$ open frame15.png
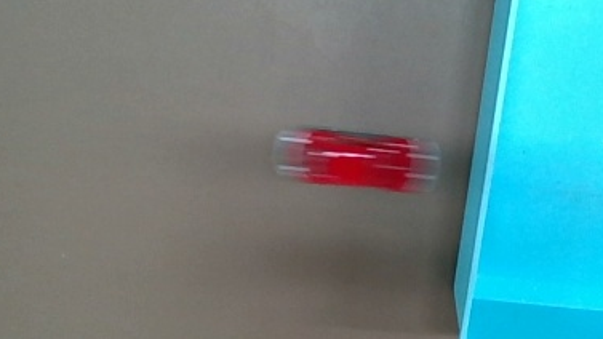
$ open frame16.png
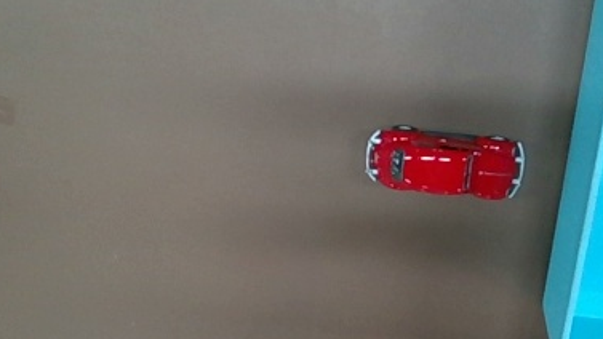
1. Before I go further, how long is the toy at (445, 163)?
11.0 cm
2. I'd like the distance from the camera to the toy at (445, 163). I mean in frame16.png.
43.1 cm
